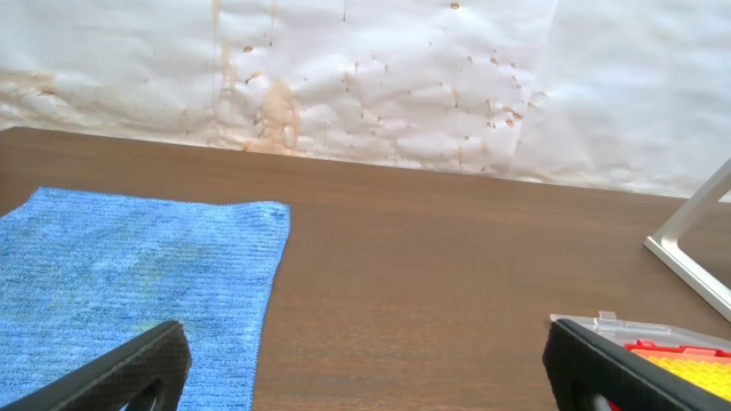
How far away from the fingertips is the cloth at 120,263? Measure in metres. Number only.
0.340
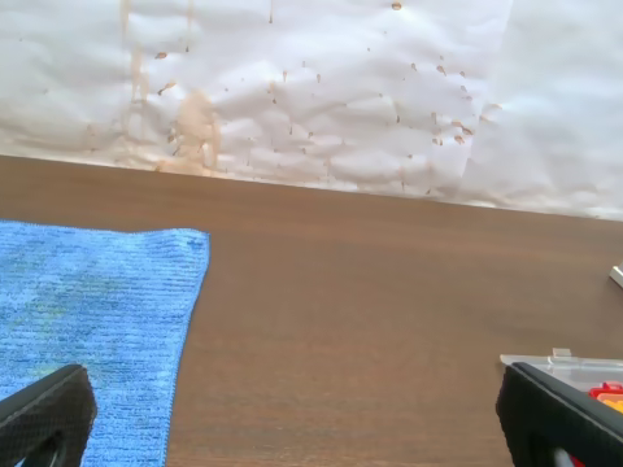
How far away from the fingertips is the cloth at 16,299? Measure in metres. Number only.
0.340
